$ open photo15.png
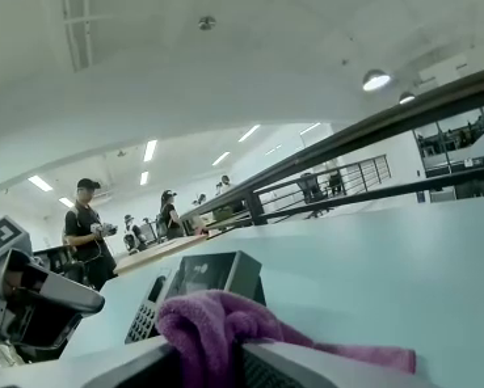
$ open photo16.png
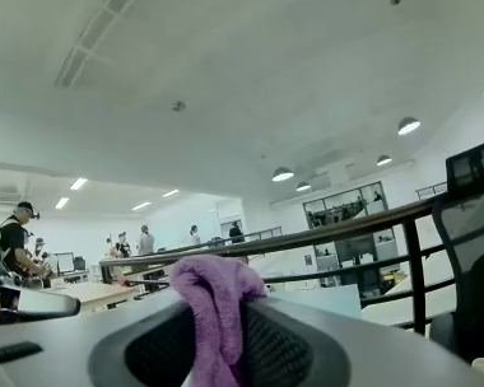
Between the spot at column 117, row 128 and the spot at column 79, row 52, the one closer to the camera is the spot at column 79, row 52.
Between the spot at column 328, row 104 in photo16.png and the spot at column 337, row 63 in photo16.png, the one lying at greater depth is the spot at column 328, row 104 in photo16.png.
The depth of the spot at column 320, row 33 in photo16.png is 239.7 cm.
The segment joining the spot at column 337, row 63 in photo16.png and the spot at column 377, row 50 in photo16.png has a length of 80.4 cm.
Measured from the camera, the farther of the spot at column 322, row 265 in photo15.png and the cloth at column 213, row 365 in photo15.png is the spot at column 322, row 265 in photo15.png.
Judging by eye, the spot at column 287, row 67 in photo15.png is 367.4 cm from the camera.
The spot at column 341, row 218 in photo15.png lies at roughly 62.4 cm from the camera.
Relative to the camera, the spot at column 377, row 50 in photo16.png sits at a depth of 259.0 cm.
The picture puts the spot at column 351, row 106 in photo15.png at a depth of 506.9 cm.
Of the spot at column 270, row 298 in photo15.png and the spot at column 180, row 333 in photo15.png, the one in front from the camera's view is the spot at column 180, row 333 in photo15.png.
